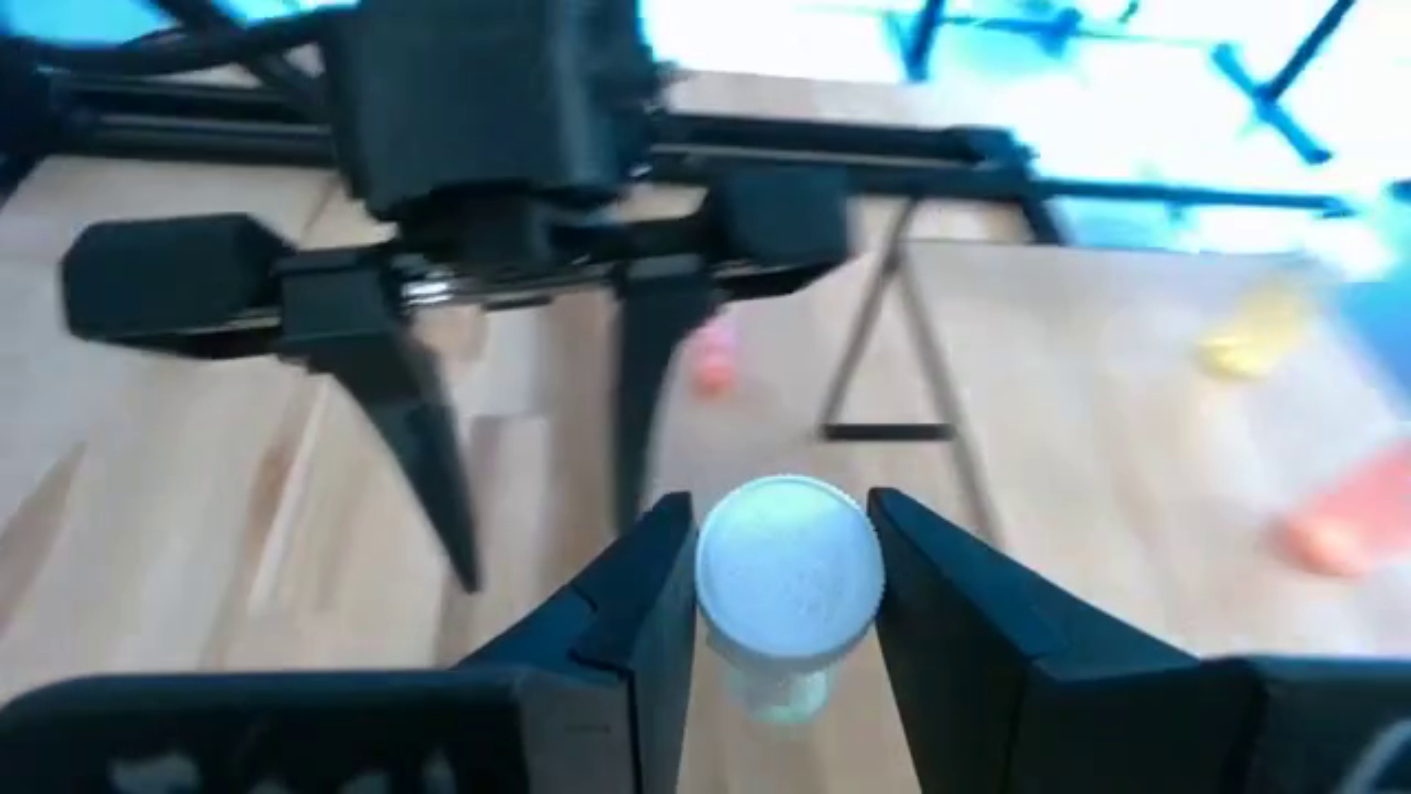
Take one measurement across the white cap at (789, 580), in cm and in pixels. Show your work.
Real size: about 2.5 cm
Edges: (789, 477), (789, 667)
Apparent size = 667 - 477 = 190 px
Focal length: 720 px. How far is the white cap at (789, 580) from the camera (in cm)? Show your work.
Depth = focal length * real size / apparent size = 720 * 2.5 / 190 = 9.5 cm
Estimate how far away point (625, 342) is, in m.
0.21
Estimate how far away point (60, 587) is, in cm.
32.2
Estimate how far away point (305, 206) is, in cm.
49.2
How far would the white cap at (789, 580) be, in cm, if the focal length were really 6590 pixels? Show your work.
Depth = focal length * real size / apparent size = 6590 * 2.5 / 190 = 86.7 cm
